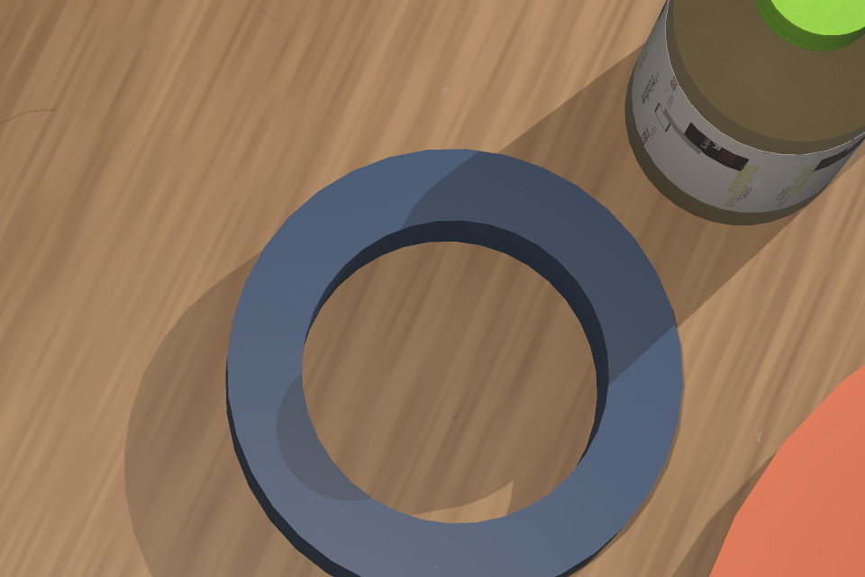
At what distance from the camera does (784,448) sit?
0.88m

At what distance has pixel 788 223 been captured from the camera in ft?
2.98

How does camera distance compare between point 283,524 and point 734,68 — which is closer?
point 734,68

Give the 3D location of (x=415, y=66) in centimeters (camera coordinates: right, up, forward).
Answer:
(-0.4, 5.7, 91.0)

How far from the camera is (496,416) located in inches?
35.16

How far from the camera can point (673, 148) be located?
872 millimetres

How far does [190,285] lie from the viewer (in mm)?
894

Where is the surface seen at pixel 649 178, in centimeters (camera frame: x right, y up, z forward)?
(5.6, 2.8, 90.8)

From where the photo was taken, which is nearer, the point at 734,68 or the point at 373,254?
the point at 734,68

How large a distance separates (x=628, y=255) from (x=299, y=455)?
0.10m

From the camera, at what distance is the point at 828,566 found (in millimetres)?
879

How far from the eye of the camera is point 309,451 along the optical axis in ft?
2.83

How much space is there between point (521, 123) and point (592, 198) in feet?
0.12

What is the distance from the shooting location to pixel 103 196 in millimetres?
897

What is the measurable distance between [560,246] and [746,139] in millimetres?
69

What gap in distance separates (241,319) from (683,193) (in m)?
0.12

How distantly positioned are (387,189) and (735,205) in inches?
3.46

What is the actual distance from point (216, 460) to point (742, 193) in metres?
0.15

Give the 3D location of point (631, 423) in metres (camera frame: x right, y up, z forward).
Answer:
(0.049, -0.033, 0.871)

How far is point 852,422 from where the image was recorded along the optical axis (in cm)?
88.1
